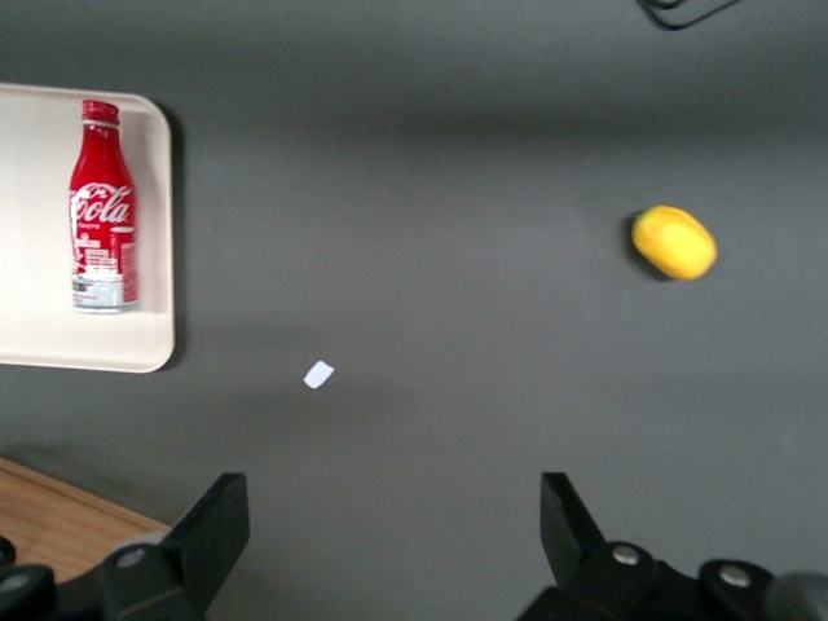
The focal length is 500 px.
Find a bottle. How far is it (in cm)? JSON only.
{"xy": [101, 188], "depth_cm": 44.9}
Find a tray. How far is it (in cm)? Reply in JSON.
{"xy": [44, 333], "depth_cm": 50.5}
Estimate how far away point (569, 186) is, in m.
0.49
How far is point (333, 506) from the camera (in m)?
0.54
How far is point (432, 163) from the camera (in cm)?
48.6
